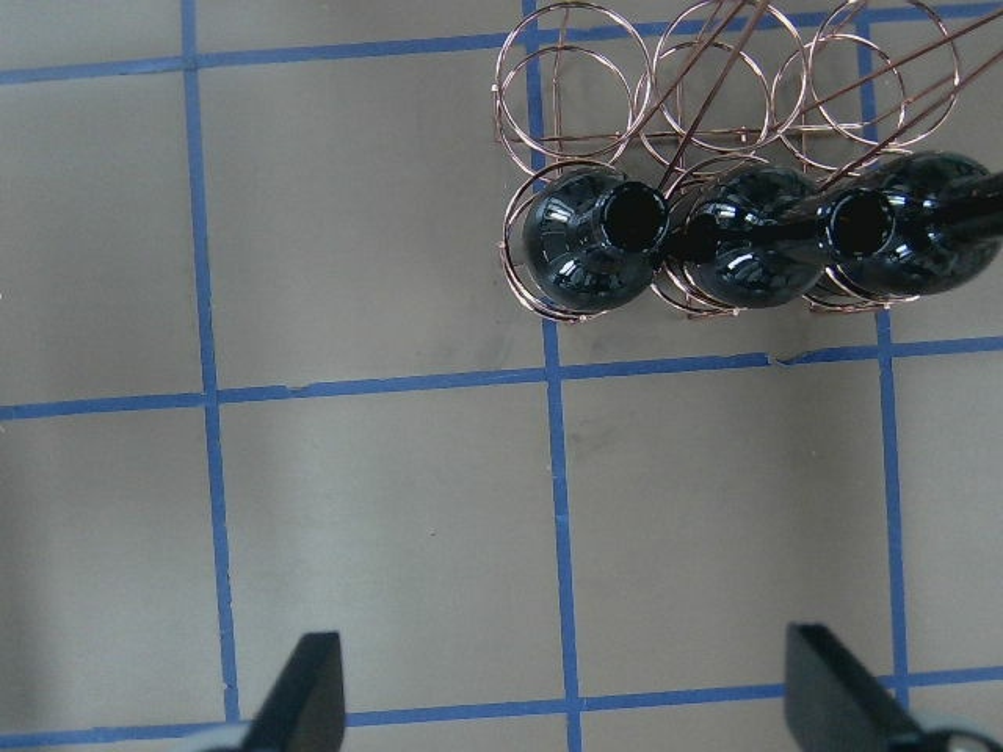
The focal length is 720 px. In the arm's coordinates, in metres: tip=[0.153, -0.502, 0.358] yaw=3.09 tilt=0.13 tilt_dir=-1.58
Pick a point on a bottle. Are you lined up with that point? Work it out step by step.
Bottle: at (597, 226)
Going straight down, the gripper lands at: (527, 477)
Error right in the picture ≈ 0.022 m
Error up in the picture ≈ 0.118 m
Picture right, in the arm's axes = (cos(yaw), sin(yaw)) = (cos(3.09), sin(3.09)) = (-0.999, 0.052)
Picture up, in the arm's axes = (-sin(yaw), cos(yaw)) = (-0.052, -0.999)
Move = error right × picture right + error up × picture up = 0.022 × (-0.999, 0.052) + 0.118 × (-0.052, -0.999) = (-0.028, -0.117) m
Target = tip + move = (0.153, -0.502) + (-0.028, -0.117) = (0.125, -0.619) m
Distance to move = √((-0.028)² + (-0.117)²) = 0.120 m
Lined up (within 0.02 m)? 0.120 ≥ 0.02, so no
